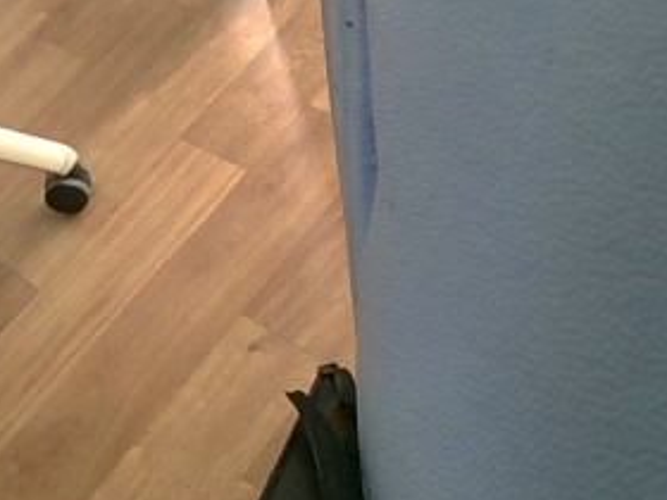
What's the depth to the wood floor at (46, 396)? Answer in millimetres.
Somewhere near 870 mm.
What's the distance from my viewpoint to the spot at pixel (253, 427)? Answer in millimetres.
Roughly 788 mm from the viewpoint.
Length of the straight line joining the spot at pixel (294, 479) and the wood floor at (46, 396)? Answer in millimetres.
About 841 mm, straight-line.
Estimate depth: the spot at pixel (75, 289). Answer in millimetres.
938 mm or so.
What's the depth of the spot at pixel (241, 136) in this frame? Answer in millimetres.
About 998 mm from the camera.
